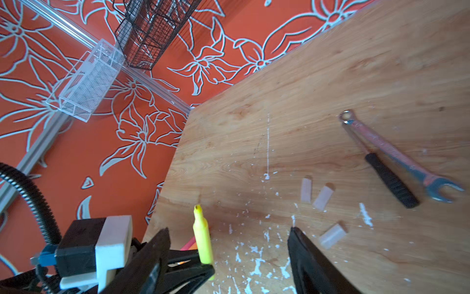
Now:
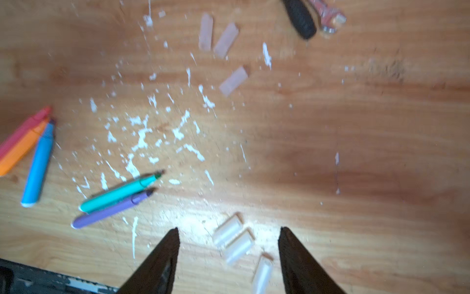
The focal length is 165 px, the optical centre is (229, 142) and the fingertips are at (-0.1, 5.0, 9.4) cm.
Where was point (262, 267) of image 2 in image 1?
out of view
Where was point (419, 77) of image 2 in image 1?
out of view
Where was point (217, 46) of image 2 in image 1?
[316, 201]
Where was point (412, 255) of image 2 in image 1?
out of view
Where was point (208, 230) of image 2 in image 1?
out of view
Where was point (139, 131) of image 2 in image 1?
[256, 259]
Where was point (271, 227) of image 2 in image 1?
out of view
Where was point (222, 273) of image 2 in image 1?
out of view
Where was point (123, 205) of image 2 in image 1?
out of view
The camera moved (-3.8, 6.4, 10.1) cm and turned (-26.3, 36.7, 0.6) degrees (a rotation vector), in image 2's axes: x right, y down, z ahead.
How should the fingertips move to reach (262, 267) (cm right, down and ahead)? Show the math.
Same point in image 1: out of view, so can't triangulate
Depth by eye: about 18.3 cm
Right of the camera: about 3.7 cm
Down from the camera: about 13.1 cm
From the fingertips = (right, down, depth) - fingertips = (3.7, 13.1, 18.3) - (-0.1, 5.0, 9.4) = (3.8, 8.1, 8.9) cm
Between the fingers? no
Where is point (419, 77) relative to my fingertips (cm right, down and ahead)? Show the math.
Same point in image 1: out of view, so can't triangulate
Depth by eye: about 17.3 cm
Right of the camera: about 20.0 cm
Down from the camera: about -6.4 cm
From the fingertips = (right, down, depth) - fingertips = (20.0, -6.4, 17.3) - (-0.1, 5.0, 9.4) = (20.1, -11.4, 7.9) cm
Between the fingers? no
